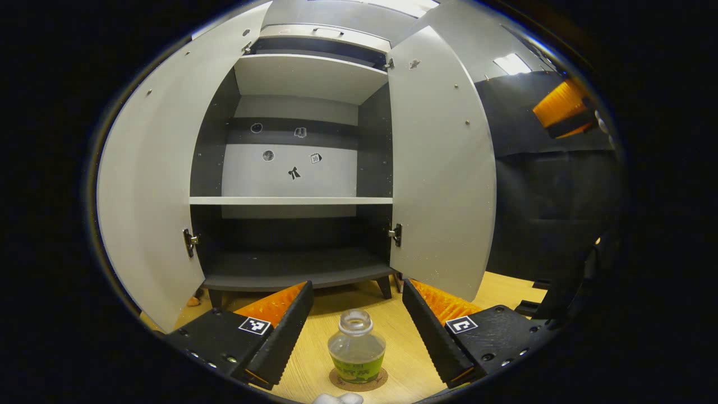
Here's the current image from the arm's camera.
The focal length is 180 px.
Input: So how far away from us is the surface at <420, 97> in this picture (millimeters)? A rough figure will do.
Output: Roughly 316 mm
Input: How far is the surface at <366, 296> from where the picture was taken (millimeters)? A rough figure will do.
Output: Roughly 487 mm
Input: If I'm looking through this camera, how far away is the surface at <294, 114> (millimeters)? A rough figure will do.
Output: Roughly 526 mm
Input: the depth at the surface at <442, 313> (millimeters)? A rough figure will do.
Output: Roughly 86 mm
Input: Note to self: check how much farther the surface at <380, 234> is from the camera than the surface at <450, 137>. [millimeters] A rough figure will do.
Output: Roughly 218 mm
